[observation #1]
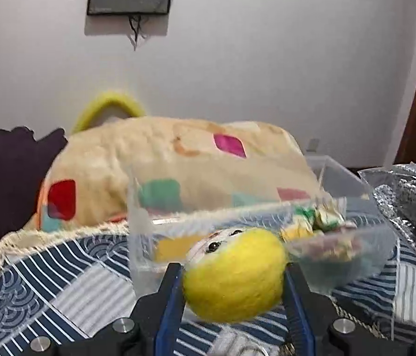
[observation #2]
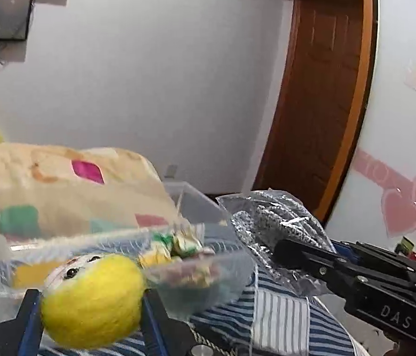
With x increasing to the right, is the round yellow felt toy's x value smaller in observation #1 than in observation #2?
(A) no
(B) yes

(A) no

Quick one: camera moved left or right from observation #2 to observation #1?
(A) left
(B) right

(A) left

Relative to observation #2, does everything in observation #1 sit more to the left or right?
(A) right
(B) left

(A) right

